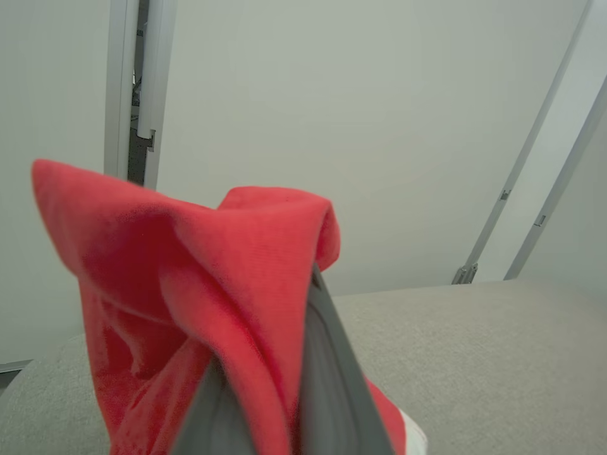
Input: Need depth of the point at [42, 250] from the camera. Report lengths in cm. Number only.
Output: 44.4
Input: What's the distance from my viewpoint to the point at [103, 98], in cm? Number only.
Output: 40.3
Input: Which has the larger distance to the camera, the point at [449, 402] or the point at [25, 253]?
Output: point at [25, 253]
Input: How far back from the lens is the point at [485, 357], in cm? Number only.
Output: 36.7
Input: Is the point at [36, 263] further back in the scene than the point at [365, 334]? True or false?
Output: true
Input: What's the as-the-crow-flies distance from the point at [25, 253] to the point at [485, 357], in cm? Number only.
Output: 64.3
